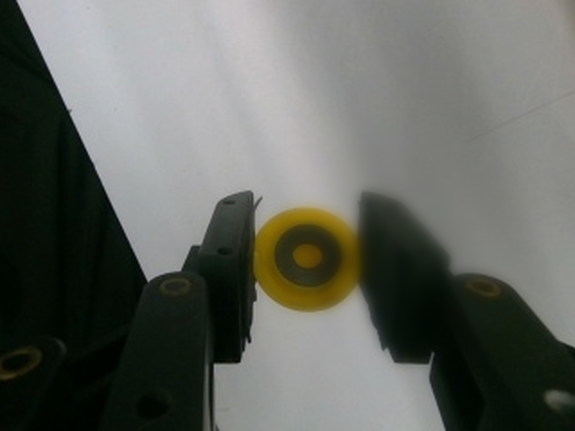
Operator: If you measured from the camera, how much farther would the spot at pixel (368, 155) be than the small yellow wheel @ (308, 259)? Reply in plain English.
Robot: The depth of the spot at pixel (368, 155) exceeds that of the small yellow wheel @ (308, 259) by 5.8 inches.
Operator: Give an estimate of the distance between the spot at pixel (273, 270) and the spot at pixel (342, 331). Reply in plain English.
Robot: The actual distance between the spot at pixel (273, 270) and the spot at pixel (342, 331) is close to 6.7 inches.
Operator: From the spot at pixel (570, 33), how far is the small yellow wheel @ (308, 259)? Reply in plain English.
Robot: The spot at pixel (570, 33) and the small yellow wheel @ (308, 259) are 9.2 inches apart.
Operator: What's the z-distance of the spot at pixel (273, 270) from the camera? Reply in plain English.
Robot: The picture puts the spot at pixel (273, 270) at a depth of 3.5 inches.
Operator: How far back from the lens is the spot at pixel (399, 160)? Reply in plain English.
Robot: Measured from the camera, the spot at pixel (399, 160) is 9.2 inches away.
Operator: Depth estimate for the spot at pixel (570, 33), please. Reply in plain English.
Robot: Relative to the camera, the spot at pixel (570, 33) sits at a depth of 8.8 inches.
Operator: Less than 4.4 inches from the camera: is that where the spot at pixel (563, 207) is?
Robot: No
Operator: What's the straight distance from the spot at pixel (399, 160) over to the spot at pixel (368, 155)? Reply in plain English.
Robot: The distance separating the spot at pixel (399, 160) and the spot at pixel (368, 155) is roughly 0.7 inches.
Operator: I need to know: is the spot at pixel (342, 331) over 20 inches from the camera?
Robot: No
